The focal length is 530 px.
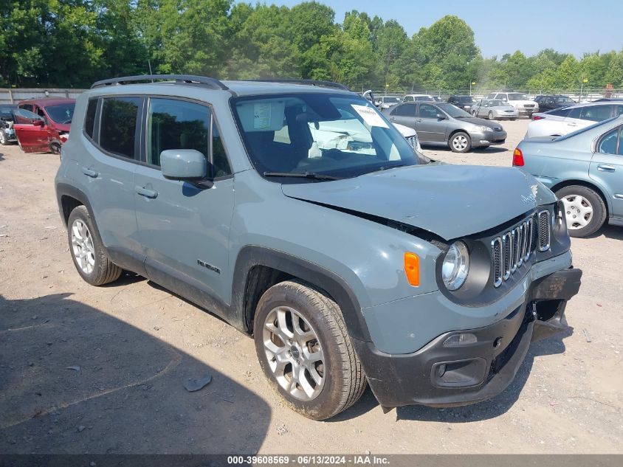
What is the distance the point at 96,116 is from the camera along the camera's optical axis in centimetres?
497

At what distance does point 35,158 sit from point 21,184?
14.8ft

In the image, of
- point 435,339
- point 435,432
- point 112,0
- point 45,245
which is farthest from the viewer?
point 112,0

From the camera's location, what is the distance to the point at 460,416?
333 cm

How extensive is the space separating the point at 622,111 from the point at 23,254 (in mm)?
13682

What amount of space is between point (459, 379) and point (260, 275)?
1347 millimetres

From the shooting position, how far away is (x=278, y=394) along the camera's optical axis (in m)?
3.41

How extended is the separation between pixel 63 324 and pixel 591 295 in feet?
16.0

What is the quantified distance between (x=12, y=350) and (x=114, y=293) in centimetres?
121

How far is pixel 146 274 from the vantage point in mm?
4454

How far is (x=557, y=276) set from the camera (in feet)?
11.3

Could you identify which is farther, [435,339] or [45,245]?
[45,245]

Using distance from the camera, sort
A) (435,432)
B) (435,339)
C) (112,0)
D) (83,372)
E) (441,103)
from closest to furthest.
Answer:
1. (435,339)
2. (435,432)
3. (83,372)
4. (441,103)
5. (112,0)

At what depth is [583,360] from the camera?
3983 millimetres

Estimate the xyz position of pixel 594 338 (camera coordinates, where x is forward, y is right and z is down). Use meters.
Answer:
(4.30, 2.29, 0.85)

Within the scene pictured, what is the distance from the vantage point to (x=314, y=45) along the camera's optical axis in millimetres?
72936

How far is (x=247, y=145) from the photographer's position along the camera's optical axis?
3504 millimetres

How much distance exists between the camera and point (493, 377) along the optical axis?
2.93 m

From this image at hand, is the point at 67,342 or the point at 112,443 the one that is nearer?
the point at 112,443

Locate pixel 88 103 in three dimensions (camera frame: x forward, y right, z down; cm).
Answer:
(513, -215, -125)

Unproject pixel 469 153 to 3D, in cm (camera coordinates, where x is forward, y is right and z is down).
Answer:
(1698, 502, -256)

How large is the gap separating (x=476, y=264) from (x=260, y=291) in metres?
1.38
